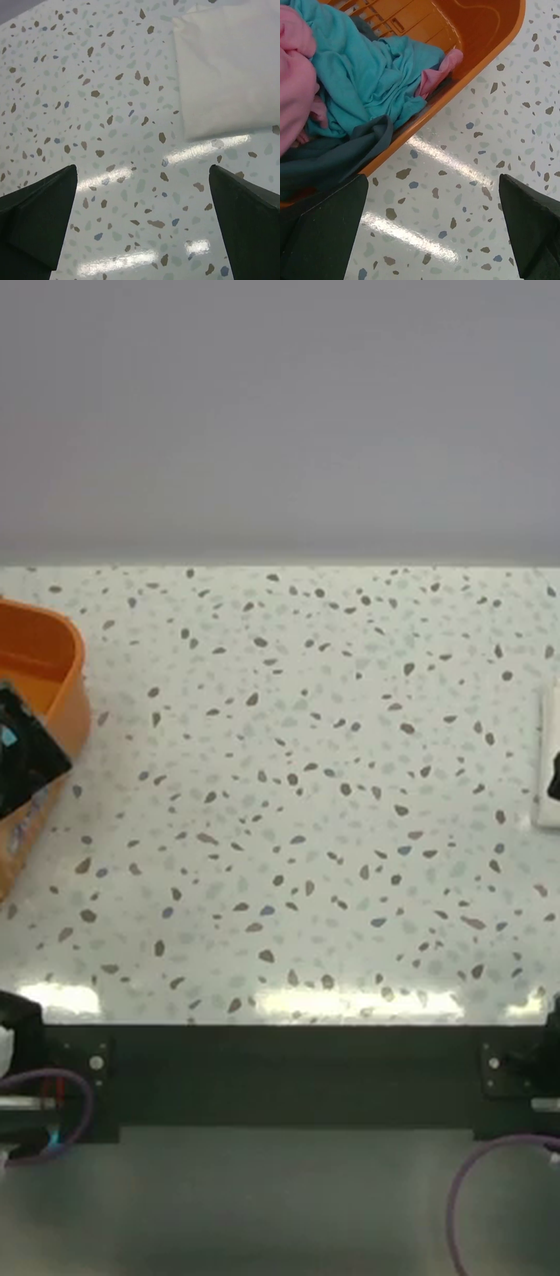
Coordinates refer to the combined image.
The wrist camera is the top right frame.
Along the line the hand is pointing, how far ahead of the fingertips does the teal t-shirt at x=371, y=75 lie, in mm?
145
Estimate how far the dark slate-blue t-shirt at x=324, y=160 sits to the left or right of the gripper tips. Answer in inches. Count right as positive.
-3.7
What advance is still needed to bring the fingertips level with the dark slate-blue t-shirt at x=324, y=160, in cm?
3.6
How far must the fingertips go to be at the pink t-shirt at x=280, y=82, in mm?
137
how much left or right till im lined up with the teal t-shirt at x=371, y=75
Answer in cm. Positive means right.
-7.3
